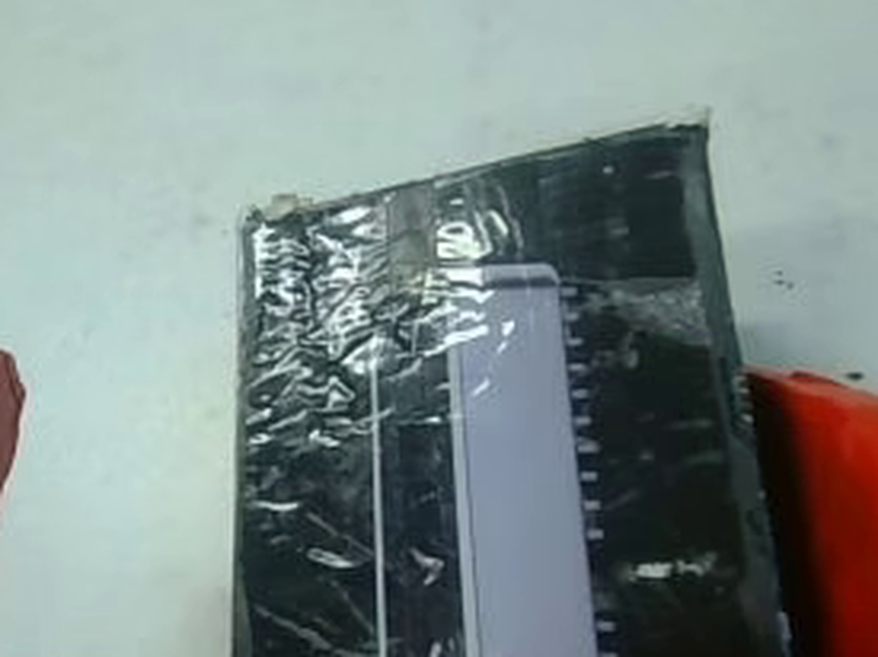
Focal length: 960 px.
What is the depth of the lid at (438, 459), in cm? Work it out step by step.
True size ≈ 5.6 cm
Edges: (241, 489), (747, 414)
Apparent size = √((747 - 241)² + (489 - 414)²) = 512 px
Depth = focal length × true size / apparent size = 960 × 5.6 / 512 = 10.5 cm
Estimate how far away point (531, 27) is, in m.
0.16
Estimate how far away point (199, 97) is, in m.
0.18
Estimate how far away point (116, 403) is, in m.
0.16
